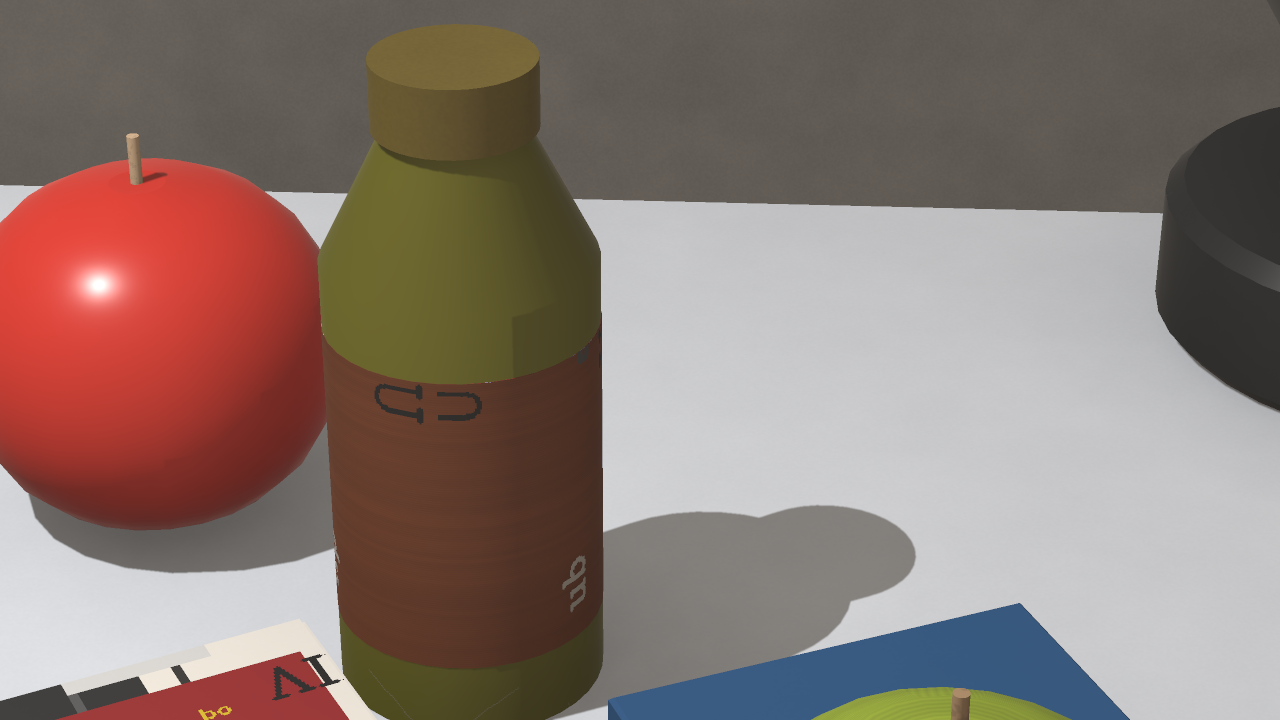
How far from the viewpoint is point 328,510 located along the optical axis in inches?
23.08

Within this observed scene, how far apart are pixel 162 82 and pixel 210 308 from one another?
1.050ft

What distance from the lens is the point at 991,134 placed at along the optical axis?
2.749 ft

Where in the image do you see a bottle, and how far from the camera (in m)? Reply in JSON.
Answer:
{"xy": [463, 393], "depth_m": 0.481}

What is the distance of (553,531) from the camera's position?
502 mm

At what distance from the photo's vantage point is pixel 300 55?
83.8 cm

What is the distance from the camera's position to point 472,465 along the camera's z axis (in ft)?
1.603

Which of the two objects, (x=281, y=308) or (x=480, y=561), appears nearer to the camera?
(x=480, y=561)

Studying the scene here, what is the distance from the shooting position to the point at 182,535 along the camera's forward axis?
0.578m

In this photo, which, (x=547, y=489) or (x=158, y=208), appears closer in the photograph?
(x=547, y=489)

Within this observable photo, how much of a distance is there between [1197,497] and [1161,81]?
0.263 metres

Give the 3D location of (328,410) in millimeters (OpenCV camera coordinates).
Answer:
(-57, 9, 503)

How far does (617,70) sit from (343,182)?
0.094 metres

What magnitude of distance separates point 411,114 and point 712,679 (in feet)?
0.371

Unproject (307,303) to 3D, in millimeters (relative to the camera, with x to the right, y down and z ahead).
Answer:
(-67, -11, 556)

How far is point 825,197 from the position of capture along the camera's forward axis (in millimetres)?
851

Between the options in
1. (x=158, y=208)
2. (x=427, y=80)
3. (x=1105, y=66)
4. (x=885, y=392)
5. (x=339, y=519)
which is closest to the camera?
(x=427, y=80)

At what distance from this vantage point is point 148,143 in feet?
2.804
